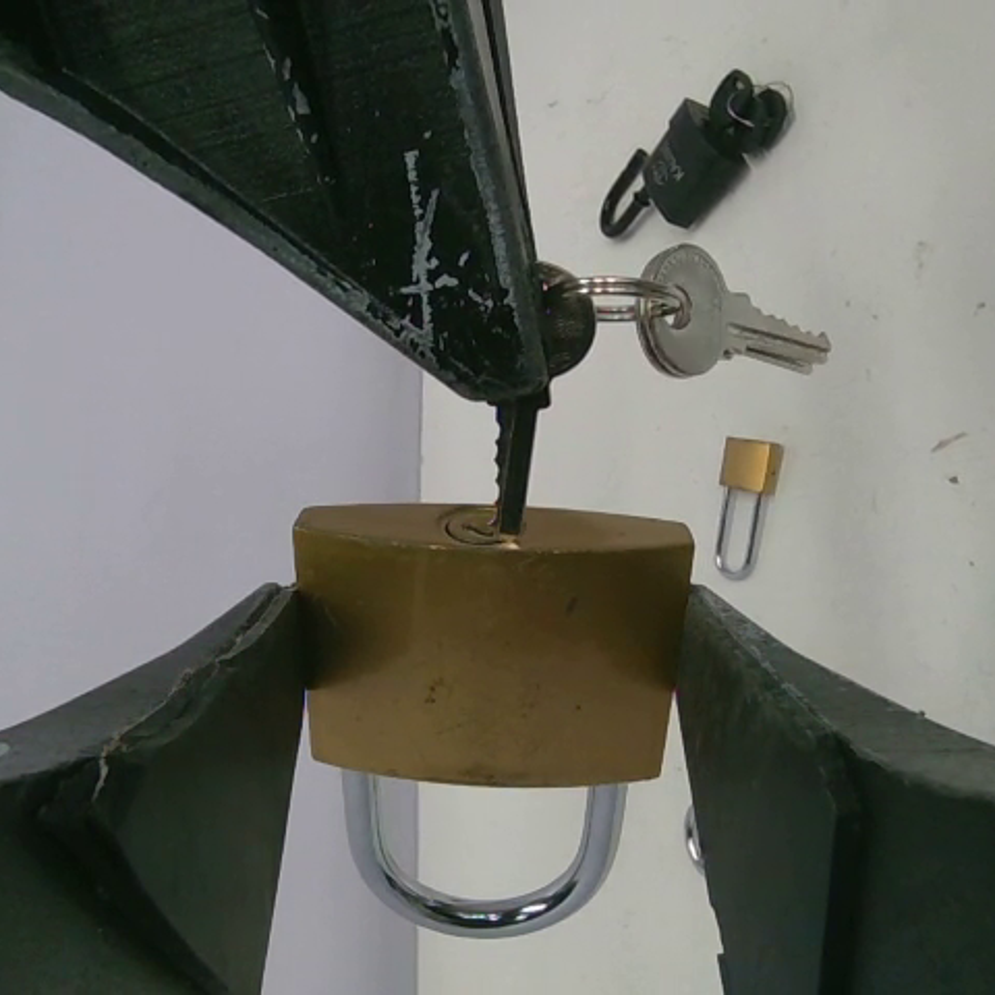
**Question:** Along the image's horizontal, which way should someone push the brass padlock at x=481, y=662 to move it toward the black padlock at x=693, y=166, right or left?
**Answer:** right

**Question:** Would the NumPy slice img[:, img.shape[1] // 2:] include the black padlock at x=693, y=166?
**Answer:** yes

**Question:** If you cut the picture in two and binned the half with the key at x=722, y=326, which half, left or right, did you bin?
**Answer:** right

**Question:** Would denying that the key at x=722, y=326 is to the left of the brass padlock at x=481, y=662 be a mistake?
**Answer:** no

